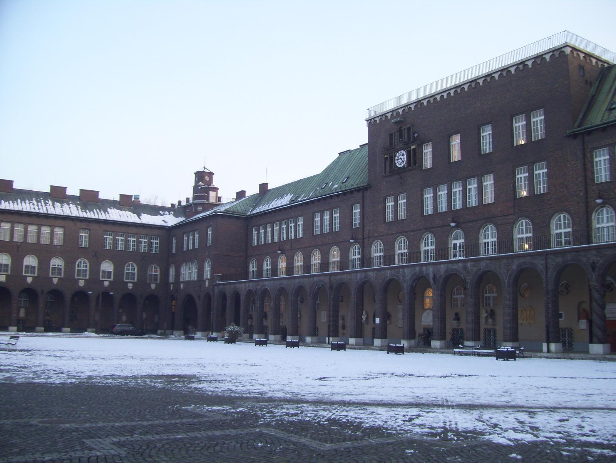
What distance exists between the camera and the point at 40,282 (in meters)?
60.8

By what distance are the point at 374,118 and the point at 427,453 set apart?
127 feet

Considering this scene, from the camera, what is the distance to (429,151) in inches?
1590

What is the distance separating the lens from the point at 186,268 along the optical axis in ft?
214

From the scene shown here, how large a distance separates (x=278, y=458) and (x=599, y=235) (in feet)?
87.8

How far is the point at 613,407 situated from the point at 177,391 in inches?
399

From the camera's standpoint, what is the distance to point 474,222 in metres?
36.6

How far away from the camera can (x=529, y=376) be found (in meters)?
19.0

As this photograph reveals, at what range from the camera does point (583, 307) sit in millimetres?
31281

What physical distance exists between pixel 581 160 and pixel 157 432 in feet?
92.5

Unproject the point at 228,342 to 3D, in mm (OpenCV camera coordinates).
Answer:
(-6164, 8570, 45875)

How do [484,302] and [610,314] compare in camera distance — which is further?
[484,302]

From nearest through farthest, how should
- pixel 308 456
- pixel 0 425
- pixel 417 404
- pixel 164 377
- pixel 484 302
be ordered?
1. pixel 308 456
2. pixel 0 425
3. pixel 417 404
4. pixel 164 377
5. pixel 484 302

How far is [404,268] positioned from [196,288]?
98.1 feet

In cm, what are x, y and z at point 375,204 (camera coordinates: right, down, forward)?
(502, -200, 4441)

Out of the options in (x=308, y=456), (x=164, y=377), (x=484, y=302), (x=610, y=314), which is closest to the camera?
(x=308, y=456)

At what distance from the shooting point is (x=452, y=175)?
38.4 metres

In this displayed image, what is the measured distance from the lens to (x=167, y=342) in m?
49.2

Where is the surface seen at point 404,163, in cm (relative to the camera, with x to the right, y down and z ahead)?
(678, -476, 4166)

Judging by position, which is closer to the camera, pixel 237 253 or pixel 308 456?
pixel 308 456

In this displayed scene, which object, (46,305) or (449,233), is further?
(46,305)

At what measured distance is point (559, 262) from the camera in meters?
29.7

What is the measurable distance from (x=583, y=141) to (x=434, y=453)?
27.3 metres
